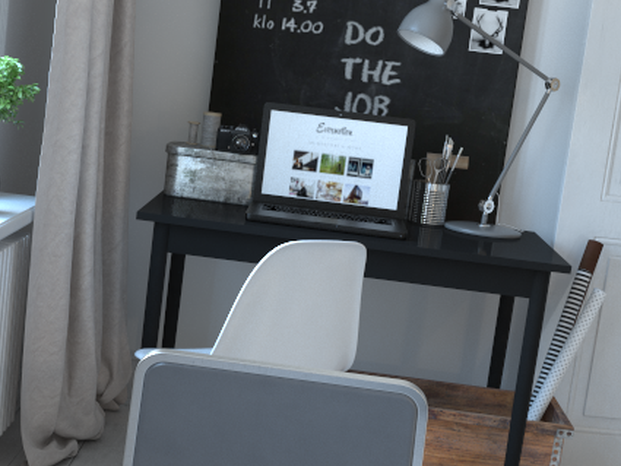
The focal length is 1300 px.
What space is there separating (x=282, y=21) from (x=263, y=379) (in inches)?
95.0

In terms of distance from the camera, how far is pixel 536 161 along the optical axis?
419 cm

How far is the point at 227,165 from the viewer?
12.6ft

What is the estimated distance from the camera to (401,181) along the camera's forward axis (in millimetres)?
3822

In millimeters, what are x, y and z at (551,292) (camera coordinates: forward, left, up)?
(4073, -745, -186)

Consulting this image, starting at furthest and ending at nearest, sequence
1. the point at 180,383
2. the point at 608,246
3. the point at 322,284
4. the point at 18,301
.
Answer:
the point at 608,246 > the point at 18,301 > the point at 322,284 > the point at 180,383

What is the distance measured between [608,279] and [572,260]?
0.44 ft

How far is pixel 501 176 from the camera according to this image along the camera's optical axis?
12.9 ft

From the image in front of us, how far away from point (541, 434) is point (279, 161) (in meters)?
1.08

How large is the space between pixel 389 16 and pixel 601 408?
4.61ft

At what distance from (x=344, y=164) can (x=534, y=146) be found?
2.35ft

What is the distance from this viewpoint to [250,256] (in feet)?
11.6

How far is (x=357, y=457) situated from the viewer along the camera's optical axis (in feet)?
6.17

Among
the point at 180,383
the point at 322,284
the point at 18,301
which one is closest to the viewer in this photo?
the point at 180,383

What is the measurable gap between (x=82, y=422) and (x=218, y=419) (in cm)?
196

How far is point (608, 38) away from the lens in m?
3.97

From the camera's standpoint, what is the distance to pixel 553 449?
3.70 m

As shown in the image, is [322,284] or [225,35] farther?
[225,35]

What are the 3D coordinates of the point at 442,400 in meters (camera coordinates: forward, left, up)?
(3.99, -0.40, -0.51)

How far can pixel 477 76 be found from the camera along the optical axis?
13.5 ft

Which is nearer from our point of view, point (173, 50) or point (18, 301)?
point (18, 301)

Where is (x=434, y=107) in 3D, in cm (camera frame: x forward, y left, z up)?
(411, -39, 39)
